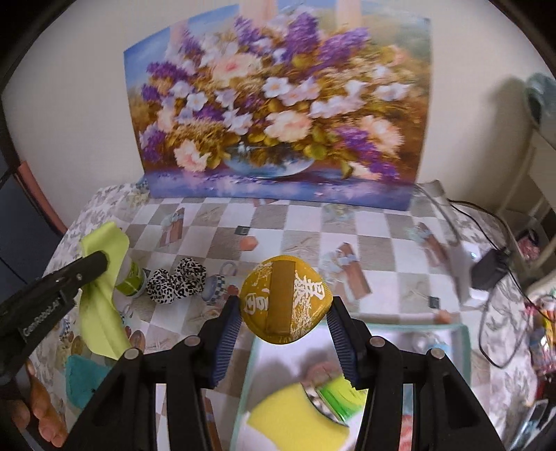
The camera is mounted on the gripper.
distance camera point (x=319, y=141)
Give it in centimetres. Its depth is about 32.9 centimetres.
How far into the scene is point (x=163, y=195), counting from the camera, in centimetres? Its depth is about 45.8 centimetres.
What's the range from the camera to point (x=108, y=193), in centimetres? Close to 53.4 centimetres.
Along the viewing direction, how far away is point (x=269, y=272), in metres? Its depth is about 0.121 metres.
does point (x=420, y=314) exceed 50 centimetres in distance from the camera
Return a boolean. false
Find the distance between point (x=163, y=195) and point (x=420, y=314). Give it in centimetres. They're about 57.9 centimetres apart.
